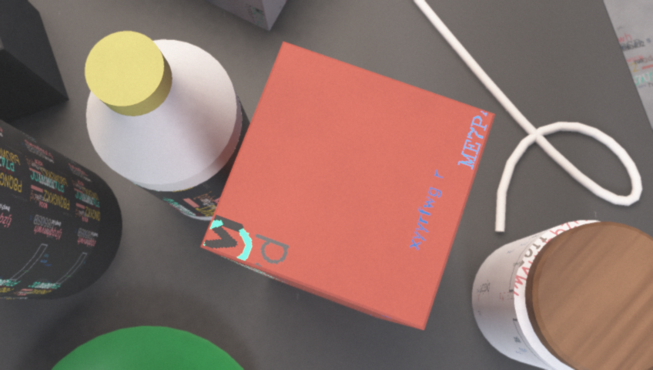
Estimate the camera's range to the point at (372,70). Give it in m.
~0.422 m

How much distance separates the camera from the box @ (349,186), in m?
~0.197 m

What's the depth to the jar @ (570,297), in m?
~0.278 m

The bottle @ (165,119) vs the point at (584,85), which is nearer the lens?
The bottle @ (165,119)

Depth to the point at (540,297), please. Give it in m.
~0.278 m

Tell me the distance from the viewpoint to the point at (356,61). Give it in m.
~0.424 m

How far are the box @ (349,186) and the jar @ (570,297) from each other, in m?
~0.138 m

